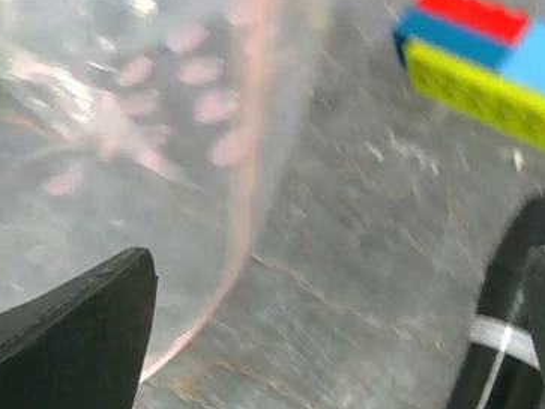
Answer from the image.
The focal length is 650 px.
What's the distance from my viewpoint to the spot at x=126, y=166? Give it in cm.
Somewhere near 39.4 cm.

Where along the depth axis is the spot at x=252, y=339, counting from the camera? Give it in cm.
The depth is 32.0 cm.

I need to know which of the spot at x=125, y=390 and the spot at x=21, y=250 is farther from the camera.
The spot at x=21, y=250, by depth.

I'd like the distance from the camera to the spot at x=530, y=399. Give it in cm.
Depth: 24.0 cm.

